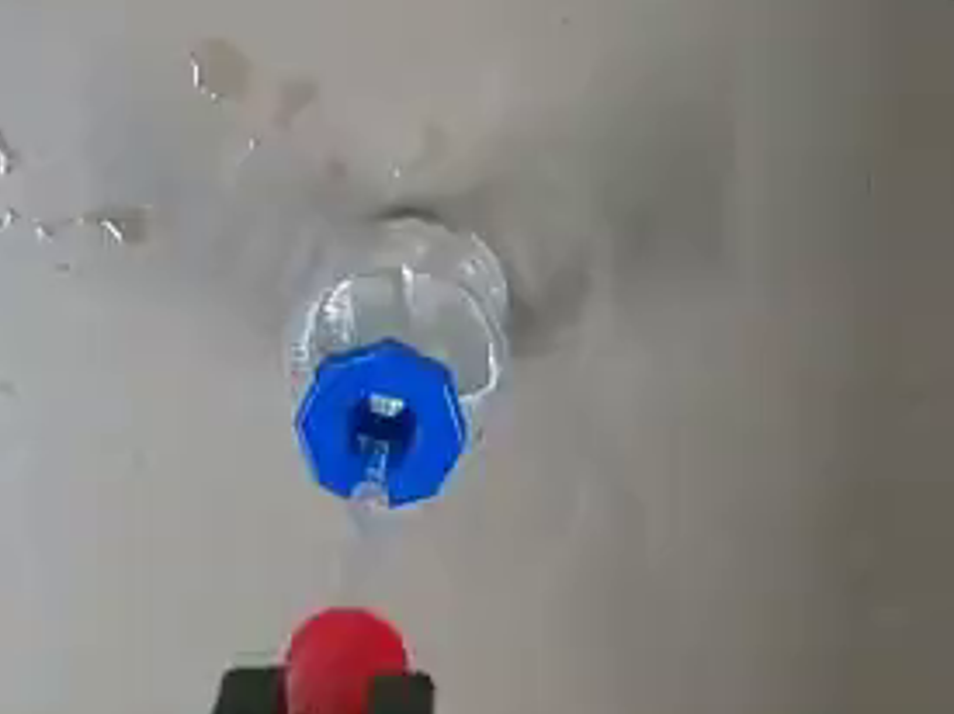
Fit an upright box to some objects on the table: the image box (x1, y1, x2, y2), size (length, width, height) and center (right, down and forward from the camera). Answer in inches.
clear bottle with blue cap: [288, 215, 510, 506], [1.8, 1.8, 4.3], [-0.7, -0.3, 13.0] in

